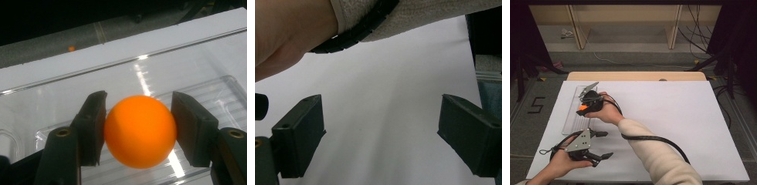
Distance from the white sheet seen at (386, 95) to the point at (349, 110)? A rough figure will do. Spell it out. Six centimetres
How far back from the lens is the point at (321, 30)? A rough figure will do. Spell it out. Twelve centimetres
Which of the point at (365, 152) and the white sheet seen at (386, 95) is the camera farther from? The white sheet seen at (386, 95)
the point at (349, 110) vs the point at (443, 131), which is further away The point at (349, 110)
